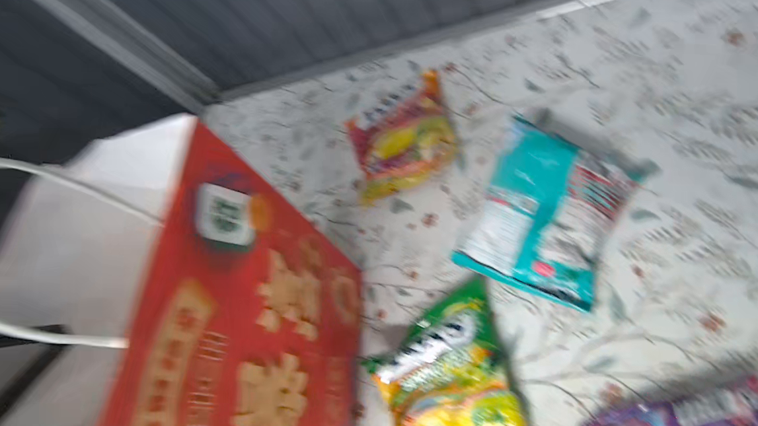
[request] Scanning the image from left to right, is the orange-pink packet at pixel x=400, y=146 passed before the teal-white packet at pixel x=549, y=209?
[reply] yes
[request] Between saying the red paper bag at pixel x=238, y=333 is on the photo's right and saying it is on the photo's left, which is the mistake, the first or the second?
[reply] the first
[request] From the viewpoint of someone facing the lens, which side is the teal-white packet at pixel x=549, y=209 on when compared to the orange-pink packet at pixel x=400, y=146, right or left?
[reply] left
